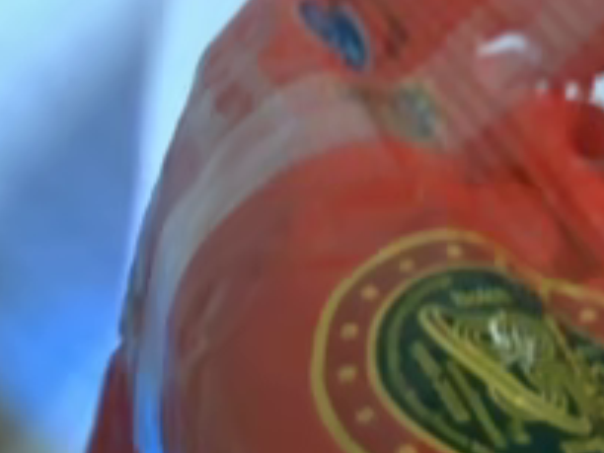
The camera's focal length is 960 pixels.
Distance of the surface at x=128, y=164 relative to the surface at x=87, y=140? Best guess: 0.4 inches.
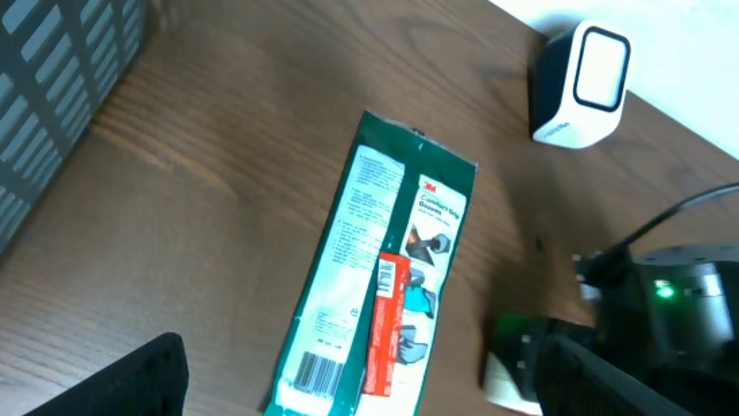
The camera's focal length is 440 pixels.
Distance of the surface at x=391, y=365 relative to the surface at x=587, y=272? Best guess: 7.2 inches.
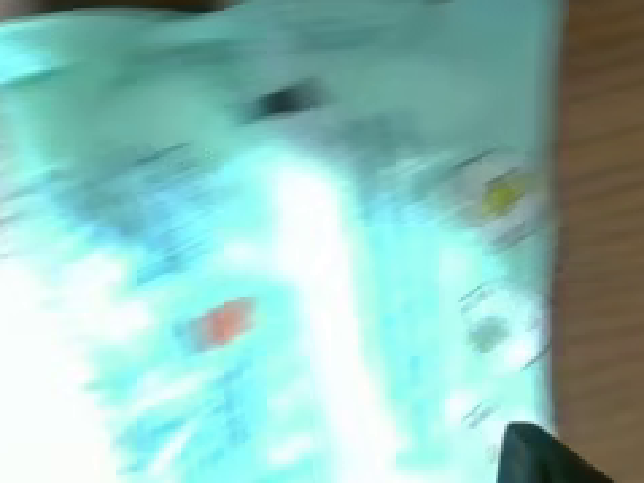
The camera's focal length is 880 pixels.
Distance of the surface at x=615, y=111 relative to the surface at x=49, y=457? Best guess: 4.8 inches.
